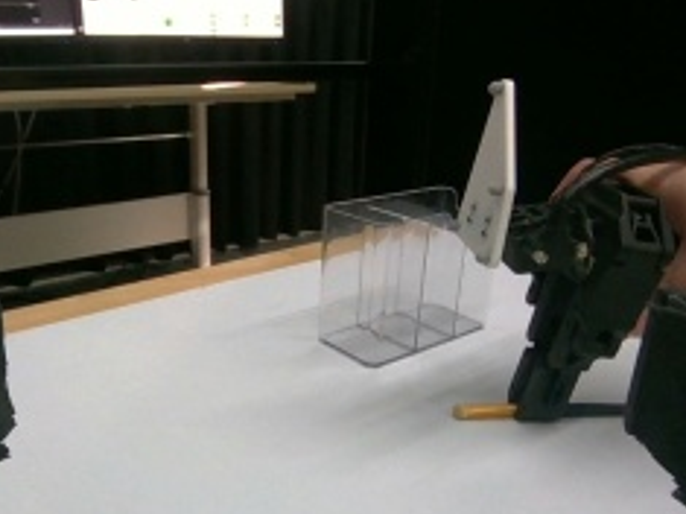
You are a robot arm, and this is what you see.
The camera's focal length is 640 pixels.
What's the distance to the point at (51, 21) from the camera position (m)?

1.55 meters

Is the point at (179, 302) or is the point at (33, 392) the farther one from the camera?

the point at (179, 302)

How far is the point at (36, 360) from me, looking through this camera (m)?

0.41 meters

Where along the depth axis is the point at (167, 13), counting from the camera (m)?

1.74 meters

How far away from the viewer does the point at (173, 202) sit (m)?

1.96 meters

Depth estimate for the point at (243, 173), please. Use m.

2.54 meters

